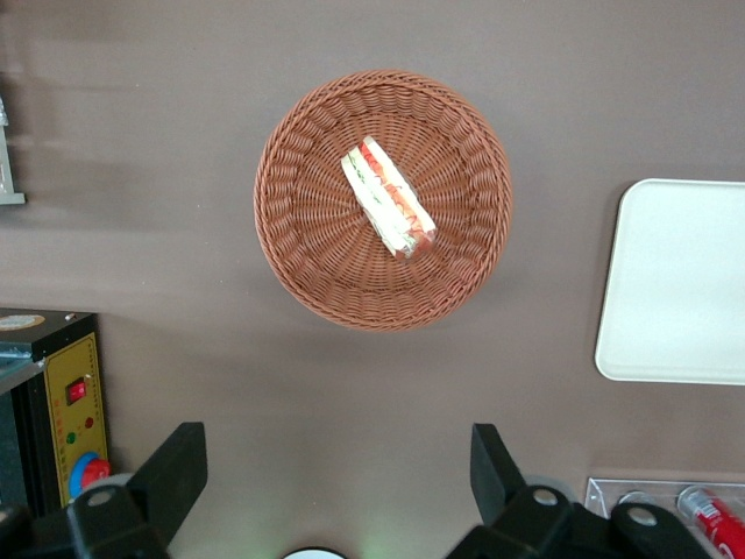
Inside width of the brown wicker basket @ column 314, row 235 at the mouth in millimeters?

274

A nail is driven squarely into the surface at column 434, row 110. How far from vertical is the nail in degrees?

65

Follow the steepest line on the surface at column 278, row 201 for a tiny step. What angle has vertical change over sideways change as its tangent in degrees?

61

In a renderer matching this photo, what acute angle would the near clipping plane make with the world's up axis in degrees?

77

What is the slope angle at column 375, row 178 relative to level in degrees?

40

